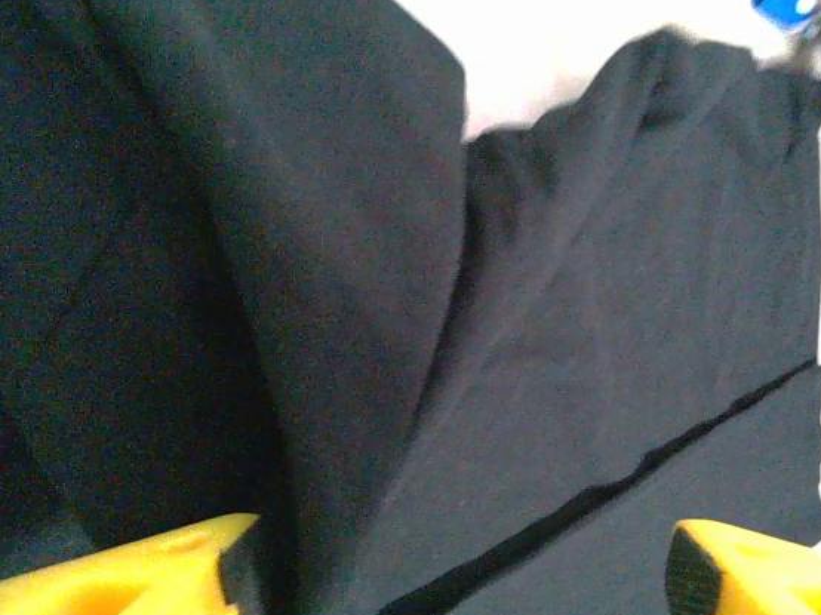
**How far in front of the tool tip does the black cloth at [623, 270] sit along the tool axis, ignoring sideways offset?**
Around 17.8 centimetres.

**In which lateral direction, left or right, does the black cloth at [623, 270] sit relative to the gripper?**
Right.

